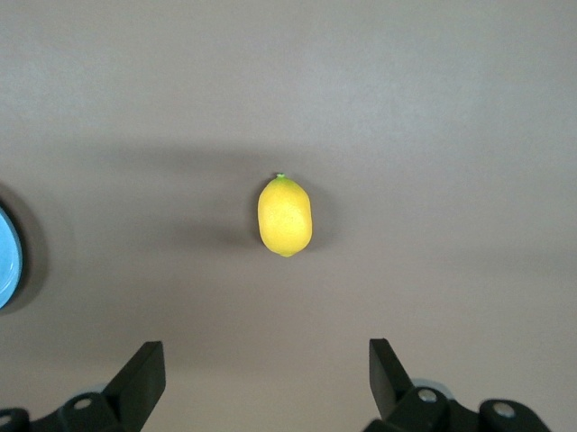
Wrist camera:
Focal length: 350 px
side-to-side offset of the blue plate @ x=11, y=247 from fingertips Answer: 0.324 m to the left
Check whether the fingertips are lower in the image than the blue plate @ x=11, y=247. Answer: yes
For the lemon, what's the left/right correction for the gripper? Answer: 0.007 m to the right
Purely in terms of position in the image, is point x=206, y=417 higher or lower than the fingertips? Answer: lower
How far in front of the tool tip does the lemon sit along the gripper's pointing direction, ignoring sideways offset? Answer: 0.201 m
